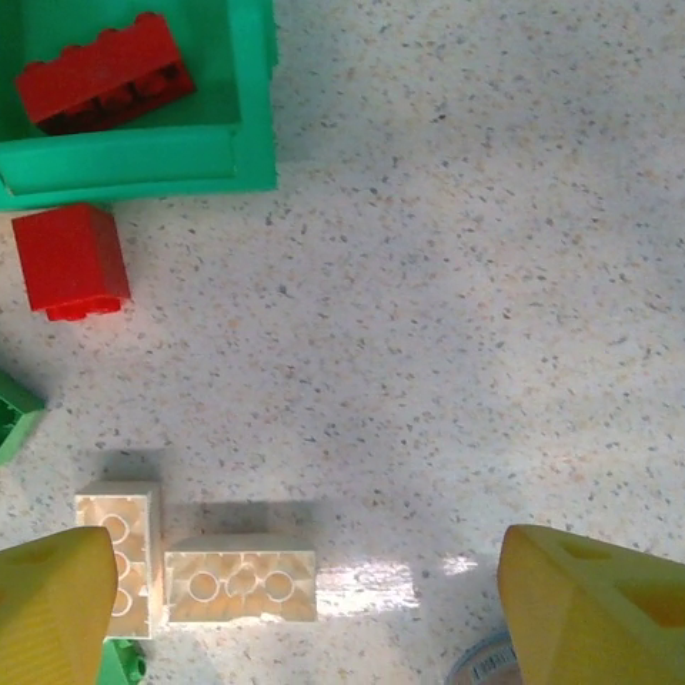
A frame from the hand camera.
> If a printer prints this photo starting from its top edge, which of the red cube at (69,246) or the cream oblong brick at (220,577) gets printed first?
The red cube
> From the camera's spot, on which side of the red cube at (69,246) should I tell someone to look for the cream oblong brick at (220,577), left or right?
Right
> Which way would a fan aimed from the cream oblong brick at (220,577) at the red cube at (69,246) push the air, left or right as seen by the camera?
Left
